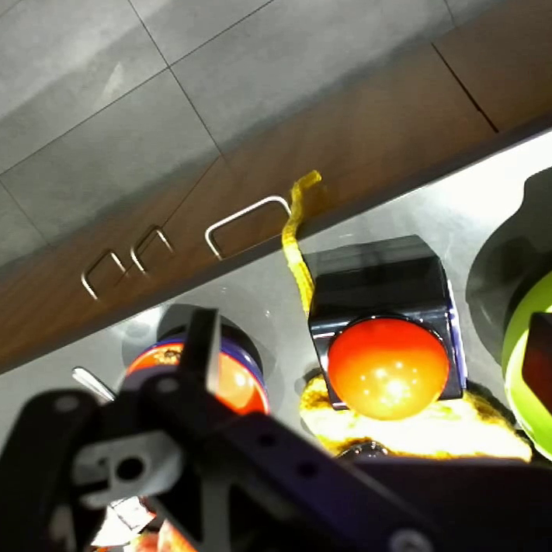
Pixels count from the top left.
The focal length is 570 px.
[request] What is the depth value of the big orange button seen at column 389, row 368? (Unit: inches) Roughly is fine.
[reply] 16 in
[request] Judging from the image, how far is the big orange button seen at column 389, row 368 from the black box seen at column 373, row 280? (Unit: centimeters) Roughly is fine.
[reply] 9 cm
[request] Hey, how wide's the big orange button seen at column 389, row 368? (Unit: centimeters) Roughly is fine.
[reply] 9 cm
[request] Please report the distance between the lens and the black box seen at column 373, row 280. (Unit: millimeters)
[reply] 473 mm
